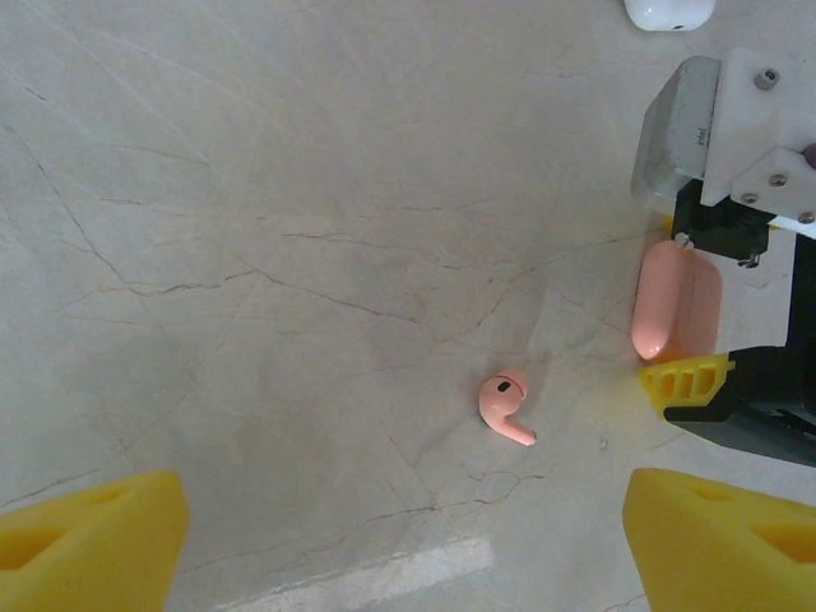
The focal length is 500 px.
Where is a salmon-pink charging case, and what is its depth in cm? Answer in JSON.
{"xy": [676, 321], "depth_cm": 22.1}
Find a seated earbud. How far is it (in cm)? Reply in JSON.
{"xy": [502, 394], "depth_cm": 18.4}
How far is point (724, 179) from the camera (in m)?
0.13
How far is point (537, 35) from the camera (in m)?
0.23
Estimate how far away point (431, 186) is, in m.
0.19
